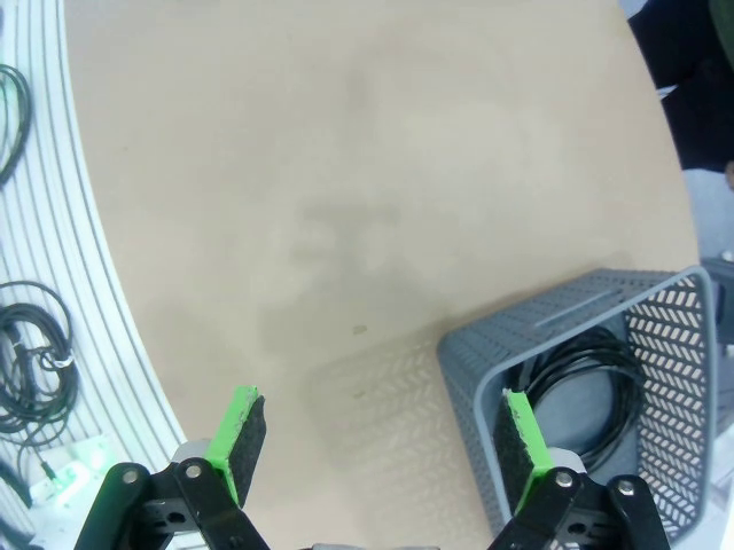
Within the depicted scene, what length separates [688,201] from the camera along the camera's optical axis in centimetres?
37.8

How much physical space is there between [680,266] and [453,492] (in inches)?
13.92

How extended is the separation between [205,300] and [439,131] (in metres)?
0.247

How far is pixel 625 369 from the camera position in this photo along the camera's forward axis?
13.29 inches

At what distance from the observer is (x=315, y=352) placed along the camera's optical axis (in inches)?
13.72

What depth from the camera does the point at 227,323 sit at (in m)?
0.338

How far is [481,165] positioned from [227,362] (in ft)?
0.916

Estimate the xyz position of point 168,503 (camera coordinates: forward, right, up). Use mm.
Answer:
(80, -48, -52)

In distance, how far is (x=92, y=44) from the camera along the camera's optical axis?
0.294 meters

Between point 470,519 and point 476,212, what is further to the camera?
point 470,519

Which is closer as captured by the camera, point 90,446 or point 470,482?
point 470,482

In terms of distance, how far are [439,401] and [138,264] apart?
0.295 meters

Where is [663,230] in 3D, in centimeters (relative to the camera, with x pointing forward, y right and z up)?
(37.6, 31.8, 5.7)

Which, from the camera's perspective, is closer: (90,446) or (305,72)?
(305,72)

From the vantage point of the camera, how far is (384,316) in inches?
13.86

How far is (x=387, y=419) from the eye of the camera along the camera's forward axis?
1.188 ft

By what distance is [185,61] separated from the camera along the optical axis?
31.0 cm
